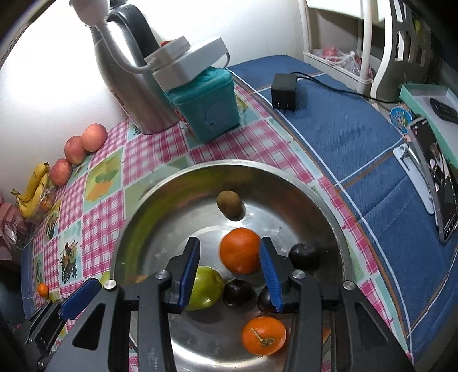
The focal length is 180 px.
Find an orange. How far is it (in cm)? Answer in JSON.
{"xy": [240, 250], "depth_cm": 13.4}
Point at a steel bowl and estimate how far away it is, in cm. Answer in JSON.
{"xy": [143, 206], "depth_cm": 18.1}
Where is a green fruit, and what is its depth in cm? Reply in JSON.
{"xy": [206, 289], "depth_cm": 12.3}
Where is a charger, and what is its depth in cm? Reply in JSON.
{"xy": [283, 91], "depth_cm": 21.2}
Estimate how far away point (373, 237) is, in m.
0.134
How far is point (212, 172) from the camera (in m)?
0.182
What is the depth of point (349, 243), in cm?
14.0
